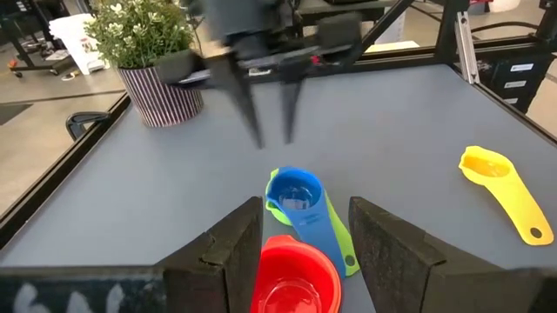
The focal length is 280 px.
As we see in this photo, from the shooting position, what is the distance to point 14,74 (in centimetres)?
372.5

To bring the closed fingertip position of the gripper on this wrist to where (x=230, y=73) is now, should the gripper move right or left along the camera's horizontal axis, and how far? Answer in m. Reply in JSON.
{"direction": "left", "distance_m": 0.055}

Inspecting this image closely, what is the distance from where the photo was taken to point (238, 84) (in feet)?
0.833

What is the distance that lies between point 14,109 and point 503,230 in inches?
155.72

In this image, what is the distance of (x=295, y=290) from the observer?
240 mm

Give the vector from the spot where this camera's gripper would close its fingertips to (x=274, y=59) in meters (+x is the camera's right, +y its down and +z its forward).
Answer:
(-0.016, -0.109, 0.145)

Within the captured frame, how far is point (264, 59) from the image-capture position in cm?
25.5

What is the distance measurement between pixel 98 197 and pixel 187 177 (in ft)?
0.418

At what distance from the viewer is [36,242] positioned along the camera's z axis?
13.66 inches

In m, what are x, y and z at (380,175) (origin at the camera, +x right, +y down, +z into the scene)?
(0.133, 0.021, 0.375)

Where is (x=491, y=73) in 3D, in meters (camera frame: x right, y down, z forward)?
(0.478, -0.195, 0.634)

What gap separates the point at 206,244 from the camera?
68 mm

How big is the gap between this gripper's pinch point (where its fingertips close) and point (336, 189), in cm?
26.2

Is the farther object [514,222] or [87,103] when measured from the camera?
[87,103]

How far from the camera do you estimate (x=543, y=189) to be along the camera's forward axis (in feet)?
1.069

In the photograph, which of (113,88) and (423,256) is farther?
(113,88)

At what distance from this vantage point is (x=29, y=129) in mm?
2483

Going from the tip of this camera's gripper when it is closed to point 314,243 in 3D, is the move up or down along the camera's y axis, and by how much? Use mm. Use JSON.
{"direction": "down", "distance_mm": 64}

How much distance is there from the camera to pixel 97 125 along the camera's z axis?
0.540m

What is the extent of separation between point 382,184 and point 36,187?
0.490 meters

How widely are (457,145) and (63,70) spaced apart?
4.578 m

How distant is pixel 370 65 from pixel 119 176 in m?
0.544

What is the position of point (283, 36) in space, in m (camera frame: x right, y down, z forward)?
(0.002, -0.106, 0.241)

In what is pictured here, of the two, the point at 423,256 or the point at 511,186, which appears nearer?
the point at 423,256

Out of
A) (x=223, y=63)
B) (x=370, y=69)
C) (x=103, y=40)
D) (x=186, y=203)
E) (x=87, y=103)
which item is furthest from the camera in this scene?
(x=87, y=103)

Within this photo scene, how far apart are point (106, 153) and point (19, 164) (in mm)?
2278

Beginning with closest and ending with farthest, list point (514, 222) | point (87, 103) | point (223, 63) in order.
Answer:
1. point (223, 63)
2. point (514, 222)
3. point (87, 103)
